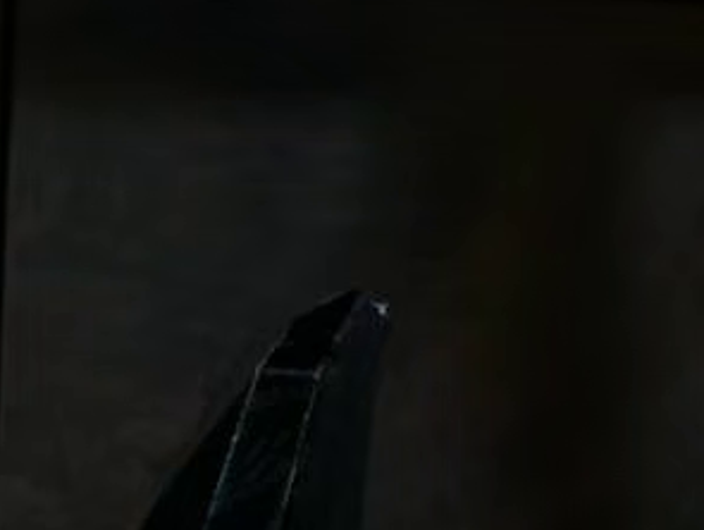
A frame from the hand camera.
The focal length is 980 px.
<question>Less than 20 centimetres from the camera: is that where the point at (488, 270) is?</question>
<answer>no</answer>
